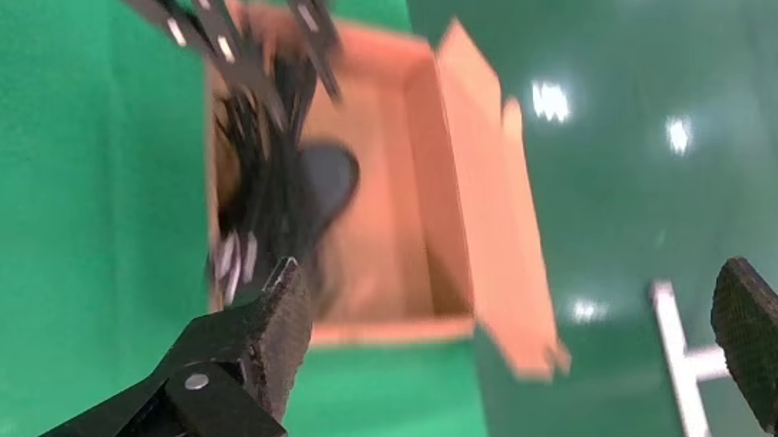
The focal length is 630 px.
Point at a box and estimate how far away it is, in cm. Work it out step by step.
Position in the image: (431, 254)
Opposite edges: (425, 43), (440, 340)
Apparent size = sqrt((440 - 425)^2 + (340 - 43)^2) = 297 px
True size: about 26.1 cm
Depth = focal length * true size / apparent size = 630 * 26.1 / 297 = 55.4 cm
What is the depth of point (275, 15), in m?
0.478
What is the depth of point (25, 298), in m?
0.366
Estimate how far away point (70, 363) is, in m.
0.367
